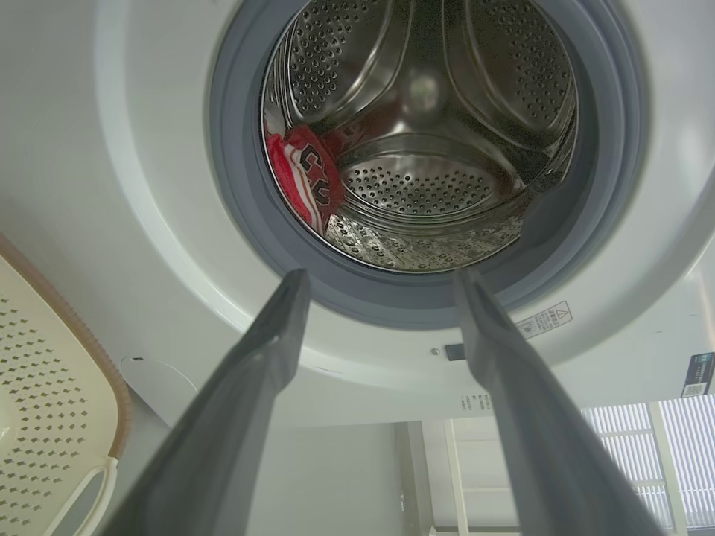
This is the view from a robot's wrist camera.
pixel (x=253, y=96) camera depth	0.31 metres
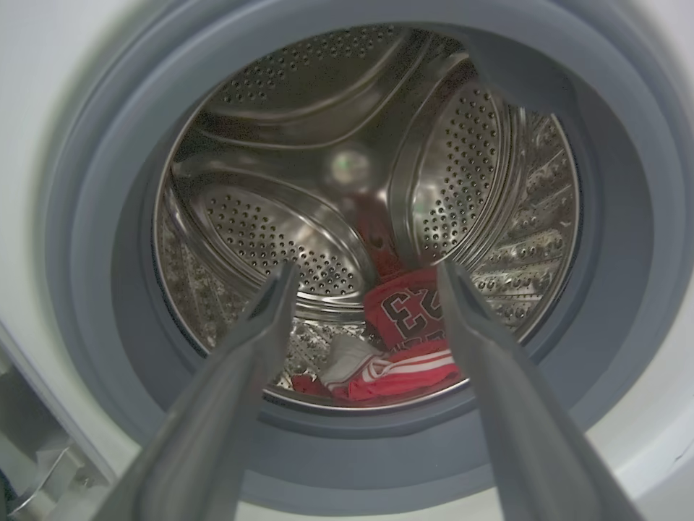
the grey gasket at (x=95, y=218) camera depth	0.16 metres
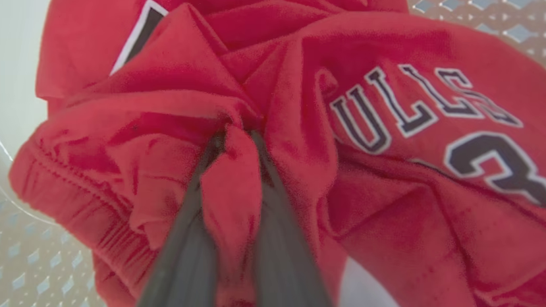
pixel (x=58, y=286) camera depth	0.17 metres
